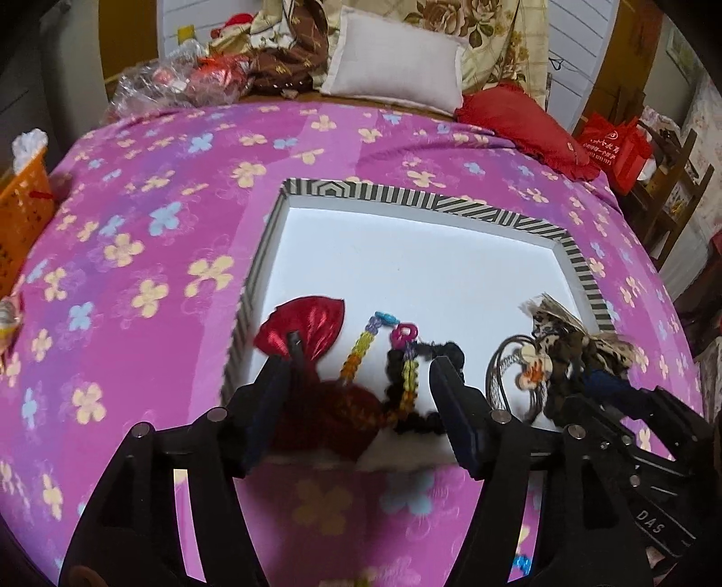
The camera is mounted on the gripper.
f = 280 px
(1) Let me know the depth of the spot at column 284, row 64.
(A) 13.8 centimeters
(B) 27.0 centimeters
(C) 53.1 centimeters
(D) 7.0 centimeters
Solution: C
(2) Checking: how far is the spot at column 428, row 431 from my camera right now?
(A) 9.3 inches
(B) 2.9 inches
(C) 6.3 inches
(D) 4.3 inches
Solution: C
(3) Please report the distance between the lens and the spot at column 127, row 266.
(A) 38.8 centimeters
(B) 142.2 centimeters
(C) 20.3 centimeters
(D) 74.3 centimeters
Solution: C
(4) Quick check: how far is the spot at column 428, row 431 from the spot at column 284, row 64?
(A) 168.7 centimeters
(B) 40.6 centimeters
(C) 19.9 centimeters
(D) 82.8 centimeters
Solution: D
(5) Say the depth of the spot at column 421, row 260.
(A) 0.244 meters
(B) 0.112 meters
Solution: A
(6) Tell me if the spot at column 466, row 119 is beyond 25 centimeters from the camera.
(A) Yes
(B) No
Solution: A
